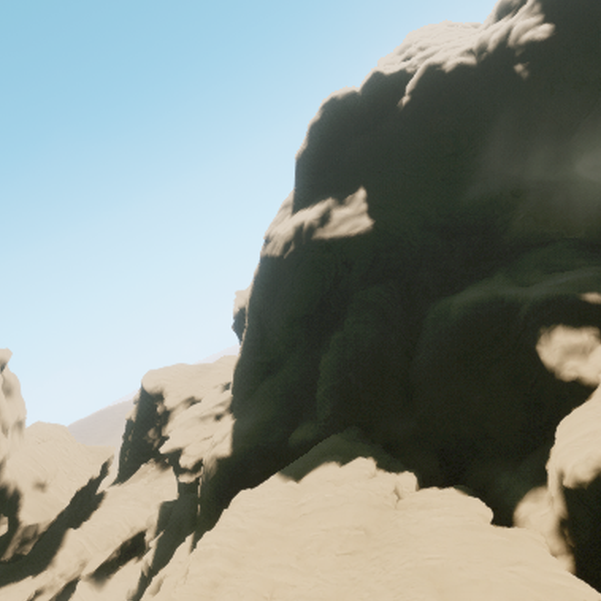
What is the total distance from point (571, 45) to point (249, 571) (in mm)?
45860

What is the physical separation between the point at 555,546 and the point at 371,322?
19.9 meters

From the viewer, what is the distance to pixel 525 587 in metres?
22.6

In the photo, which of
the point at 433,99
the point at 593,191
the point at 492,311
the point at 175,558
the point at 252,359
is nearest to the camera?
the point at 492,311

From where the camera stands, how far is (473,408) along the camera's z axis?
120 ft

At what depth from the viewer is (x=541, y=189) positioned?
4337cm

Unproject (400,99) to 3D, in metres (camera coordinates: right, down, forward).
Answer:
(9.93, -20.80, 53.69)

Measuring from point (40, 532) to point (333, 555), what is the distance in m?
59.8

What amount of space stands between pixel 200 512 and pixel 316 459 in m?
22.8

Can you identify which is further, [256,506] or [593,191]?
[593,191]

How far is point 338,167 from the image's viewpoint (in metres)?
53.6

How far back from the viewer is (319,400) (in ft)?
145

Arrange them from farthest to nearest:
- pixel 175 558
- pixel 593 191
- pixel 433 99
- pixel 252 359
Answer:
pixel 252 359, pixel 433 99, pixel 175 558, pixel 593 191

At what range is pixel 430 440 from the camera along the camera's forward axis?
38535mm

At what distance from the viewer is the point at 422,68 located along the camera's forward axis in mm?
51513

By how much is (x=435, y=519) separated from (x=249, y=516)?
41.4ft

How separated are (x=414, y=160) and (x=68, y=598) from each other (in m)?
75.7

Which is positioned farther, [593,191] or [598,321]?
[593,191]

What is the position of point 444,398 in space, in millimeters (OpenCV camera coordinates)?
(9943, 6927, 38266)

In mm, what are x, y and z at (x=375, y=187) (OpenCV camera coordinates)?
(6753, -10757, 49410)

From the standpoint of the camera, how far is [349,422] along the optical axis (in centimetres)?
4254

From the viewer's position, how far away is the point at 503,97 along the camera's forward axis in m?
46.6

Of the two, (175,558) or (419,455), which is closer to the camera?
(419,455)
